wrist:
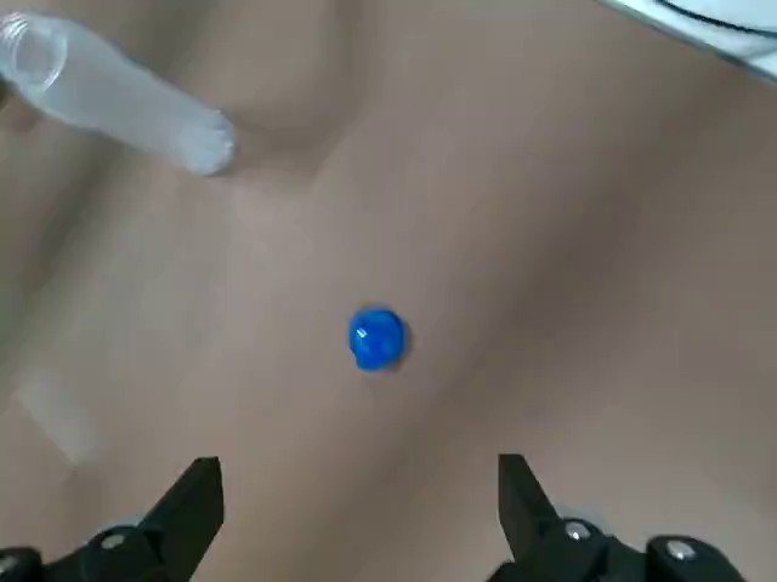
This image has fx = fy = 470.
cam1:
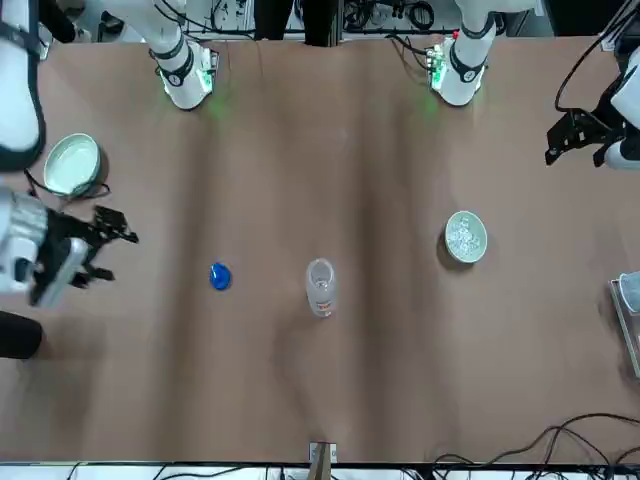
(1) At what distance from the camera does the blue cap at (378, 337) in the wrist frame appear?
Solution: 0.496 meters.
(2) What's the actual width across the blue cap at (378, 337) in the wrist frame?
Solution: 0.070 meters.
